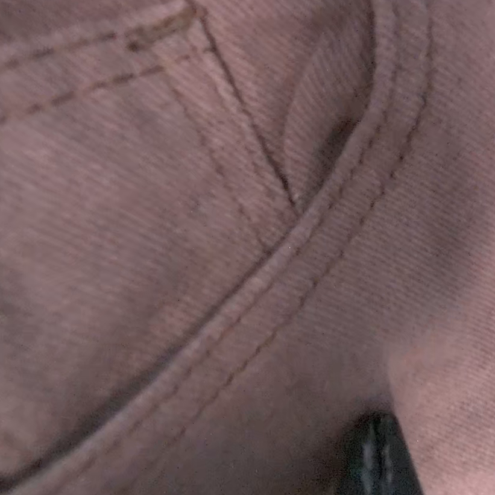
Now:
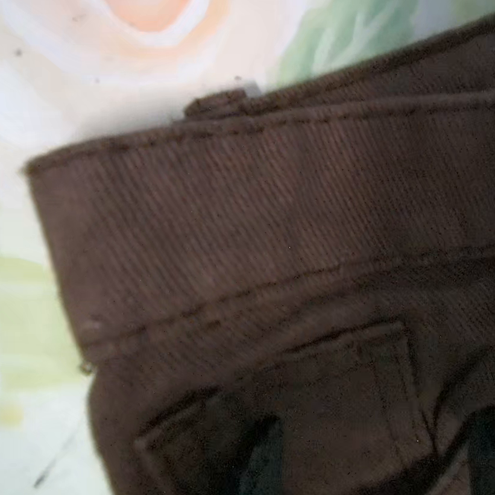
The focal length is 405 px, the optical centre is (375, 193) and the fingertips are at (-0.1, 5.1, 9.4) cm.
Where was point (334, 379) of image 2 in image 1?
[93, 96]
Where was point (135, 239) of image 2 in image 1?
out of view
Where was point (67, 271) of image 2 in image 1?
out of view
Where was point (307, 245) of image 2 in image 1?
out of view
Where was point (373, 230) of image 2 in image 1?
out of view
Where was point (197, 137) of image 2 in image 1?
out of view
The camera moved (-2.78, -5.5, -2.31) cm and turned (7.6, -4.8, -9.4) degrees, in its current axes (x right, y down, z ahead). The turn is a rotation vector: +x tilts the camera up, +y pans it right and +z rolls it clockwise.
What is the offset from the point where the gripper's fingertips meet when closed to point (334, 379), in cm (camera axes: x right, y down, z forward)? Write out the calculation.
In image 1: (93, 96)
Lens distortion: small
With the camera's turn undone = (93, 96) rotated by (-7.6, 4.8, 9.4) degrees = (161, 116)
Shift in y = 116 - 379 = -263 px
Pixels from centre = 116 - 193 = -77 px
Depth = (focal length × move down - pixels from centre × move ahead) / shift = (405 × (-5.5) - (-77) × (-2.31)) / (-263) = (-2227.5 - 177.87) / (-263) = -2405.37 / (-263) = 9.1 cm
Right of the camera ≈ -0.9 cm
Down from the camera ≈ 3.9 cm
From the fingertips = (right, down, depth) - fingertips = (-0.9, 3.9, 9.1) - (-0.1, 5.1, 9.4) = (-0.8, -1.2, -0.3) cm
Is that point where the fingertips would close? maybe
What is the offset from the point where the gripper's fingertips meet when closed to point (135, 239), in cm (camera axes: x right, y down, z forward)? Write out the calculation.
In image 1: out of view, so can't triangulate
Depth ≈ 8.1 cm
Right of the camera = (x - centre x) × depth / focal length = (135 - 375) × 8.1 / 405 = -4.8 cm
Down from the camera = (y - centre y) × depth / focal length = (239 - 193) × 8.1 / 405 = 0.9 cm
From the fingertips = (right, down, depth) - fingertips = (-4.8, 0.9, 8.1) - (-0.1, 5.1, 9.4) = (-4.7, -4.2, -1.3) cm
Is that point where the fingertips would close? no
